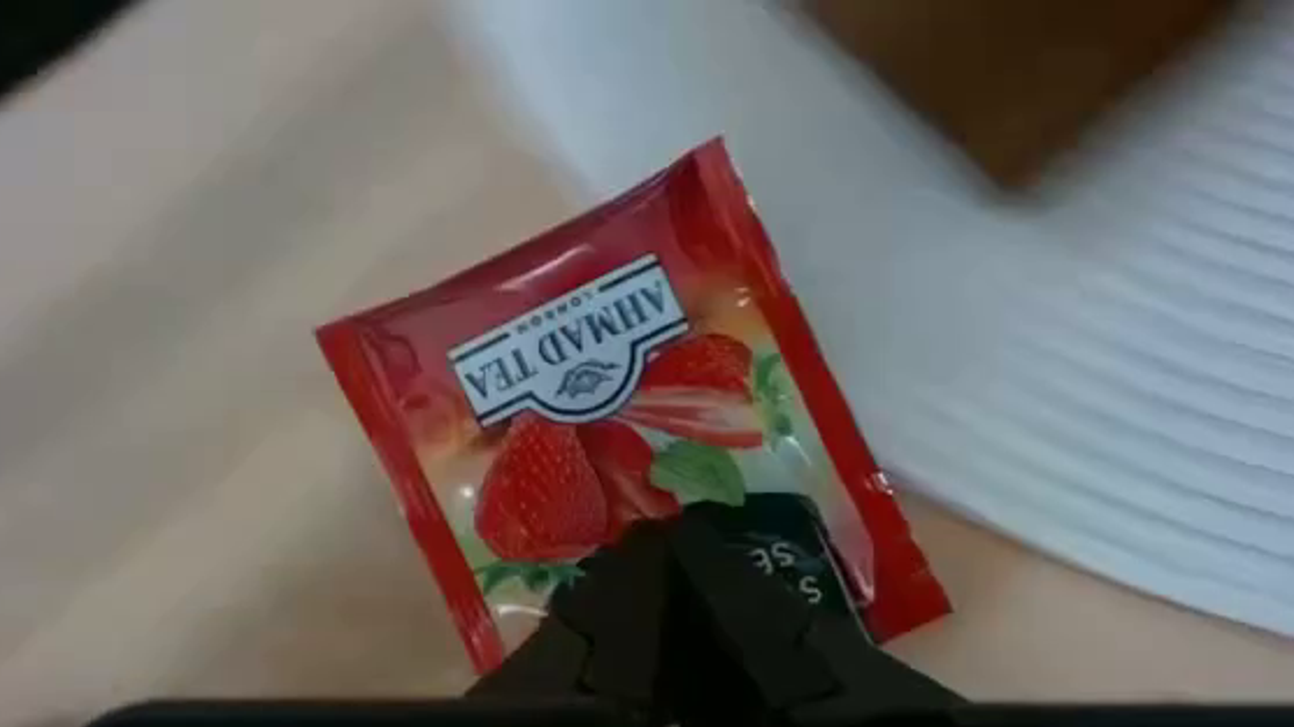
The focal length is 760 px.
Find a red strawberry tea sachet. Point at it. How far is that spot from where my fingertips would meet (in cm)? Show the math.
Where the fingertips would meet: pixel (670, 557), depth: about 11.0 cm
Red strawberry tea sachet: pixel (591, 386), depth: about 10.7 cm
Forward = object depth - fingertip depth = 10.7 - 11.0 = -0.3 cm
Right of the fingertips: about -1.1 cm
Down from the fingertips: about -2.5 cm
Total distance = sqrt(forward^2 + right^2 + down^2) = sqrt((-0.3)^2 + (-1.1)^2 + (-2.5)^2) = 2.7 cm
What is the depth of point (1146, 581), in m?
0.12
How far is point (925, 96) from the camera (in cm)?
12.0
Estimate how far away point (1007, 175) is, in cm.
11.9
